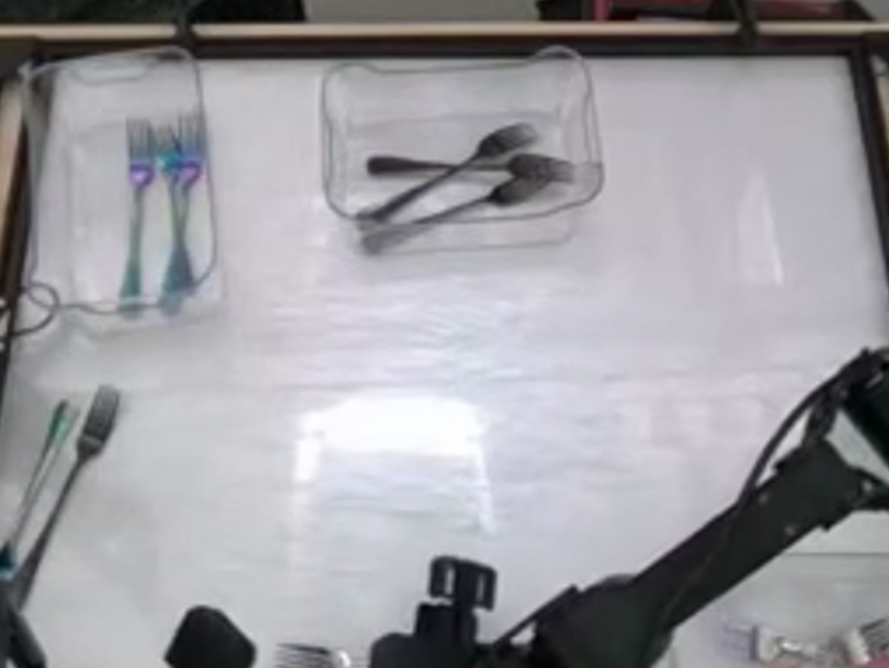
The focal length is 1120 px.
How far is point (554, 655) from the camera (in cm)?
69.3
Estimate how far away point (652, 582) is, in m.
0.685
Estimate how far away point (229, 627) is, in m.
0.673
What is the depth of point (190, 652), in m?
0.674
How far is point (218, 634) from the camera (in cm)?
67.0
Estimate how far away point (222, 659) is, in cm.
66.6
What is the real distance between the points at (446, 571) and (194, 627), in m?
0.224
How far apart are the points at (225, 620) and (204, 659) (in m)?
0.024
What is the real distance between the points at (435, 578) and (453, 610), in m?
0.034
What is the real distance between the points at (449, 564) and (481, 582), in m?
0.030
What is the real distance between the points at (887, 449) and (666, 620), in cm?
17.5
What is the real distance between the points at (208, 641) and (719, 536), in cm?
31.4
